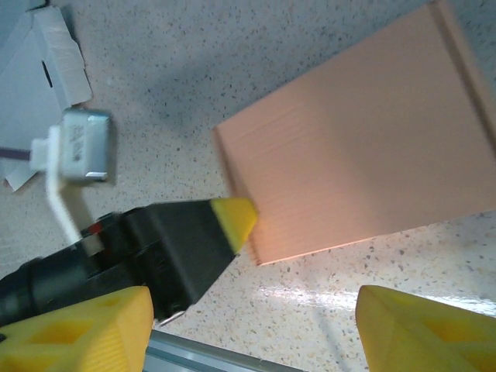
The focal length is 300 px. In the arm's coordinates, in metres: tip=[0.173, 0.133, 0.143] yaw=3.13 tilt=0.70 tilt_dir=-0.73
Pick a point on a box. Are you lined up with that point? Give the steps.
Box: pixel (364, 147)
Spot straight below the gripper: (342, 245)
Offset right in the image ≈ 0.012 m
Offset up in the image ≈ 0.055 m
Image right, in the arm's axes = (cos(yaw), sin(yaw)) = (cos(3.13), sin(3.13)) = (-1.000, 0.012)
Image up, in the arm's axes = (-sin(yaw), cos(yaw)) = (-0.012, -1.000)
Move = offset right · image right + offset up · image up = 0.012 · (-1.000, 0.012) + 0.055 · (-0.012, -1.000) = (-0.013, -0.055) m
Target = tip + move = (0.173, 0.133) + (-0.013, -0.055) = (0.160, 0.078) m
Length of the move = √((-0.013)² + (-0.055)²) = 0.057 m
Lined up (within 0.02 m)? 0.057 ≥ 0.02, so no
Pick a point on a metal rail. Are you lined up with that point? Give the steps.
Metal rail: pixel (217, 358)
Spot straight below the gripper: (342, 245)
Offset right in the image ≈ -0.128 m
Offset up in the image ≈ -0.125 m
Image right, in the arm's axes = (cos(yaw), sin(yaw)) = (cos(3.13), sin(3.13)) = (-1.000, 0.012)
Image up, in the arm's axes = (-sin(yaw), cos(yaw)) = (-0.012, -1.000)
Move = offset right · image right + offset up · image up = -0.128 · (-1.000, 0.012) + (-0.125) · (-0.012, -1.000) = (0.130, 0.123) m
Target = tip + move = (0.173, 0.133) + (0.130, 0.123) = (0.303, 0.256) m
Length of the move = √(0.130² + 0.123²) = 0.179 m
Lined up (within 0.02 m)? 0.179 ≥ 0.02, so no
